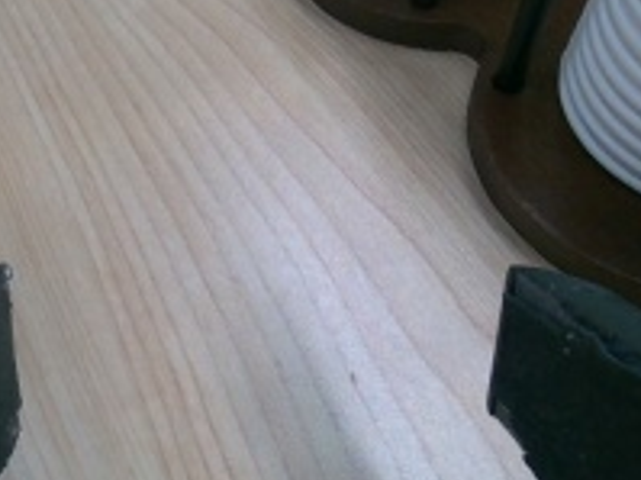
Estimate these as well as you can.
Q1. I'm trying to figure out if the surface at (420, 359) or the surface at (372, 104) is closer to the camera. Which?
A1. The surface at (420, 359).

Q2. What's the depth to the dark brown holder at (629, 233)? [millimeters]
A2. 177 millimeters.

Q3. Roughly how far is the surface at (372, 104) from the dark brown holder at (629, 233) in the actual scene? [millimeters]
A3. 76 millimeters.

